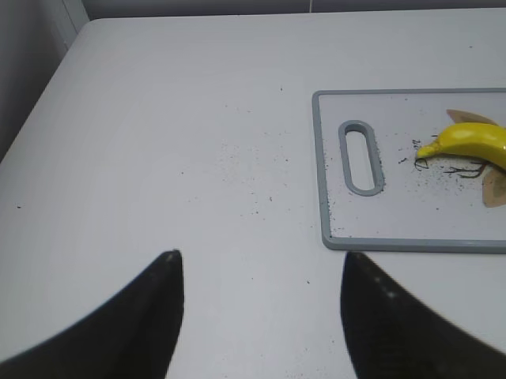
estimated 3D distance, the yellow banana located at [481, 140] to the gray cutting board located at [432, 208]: 9.1 cm
